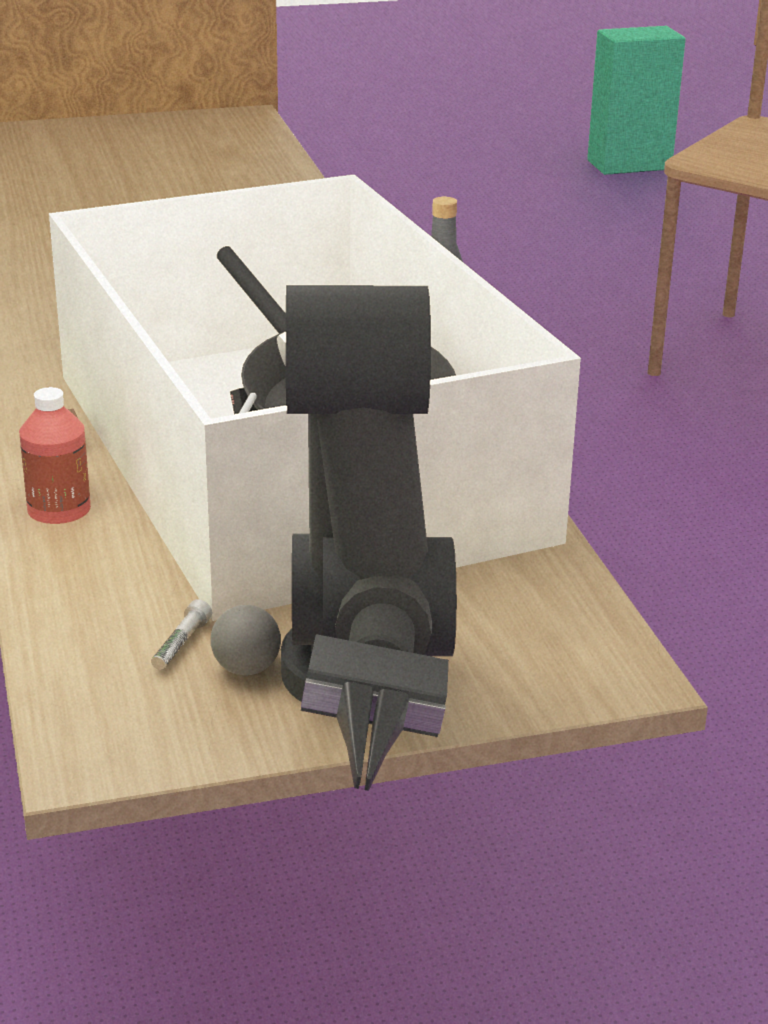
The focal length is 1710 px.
(1) Estimate the camera's range to the bolt at (x=182, y=632). I need it in meters. Answer in JSON.
Solution: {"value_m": 1.66}
(2) Quick one: the ball at (x=245, y=640) nearer the lens than the bottle at (x=54, y=461)? Answer in JSON.
Solution: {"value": true}
(3) Find the depth of the point at (x=675, y=157). I need it in meters. Answer in JSON.
Solution: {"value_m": 3.42}
(4) Length of the straight line joining the bottle at (x=54, y=461) and the ball at (x=245, y=640)? I need it in meters. Answer in JSON.
Solution: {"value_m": 0.37}
(5) Which is the far one, the point at (x=358, y=184) or the point at (x=152, y=395)? Answer in JSON.
Solution: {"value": "point at (x=358, y=184)"}
(6) Estimate the distance that separates the point at (x=186, y=452) and the bolt at (x=182, y=632). I need it in meters. Answer in JSON.
Solution: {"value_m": 0.18}
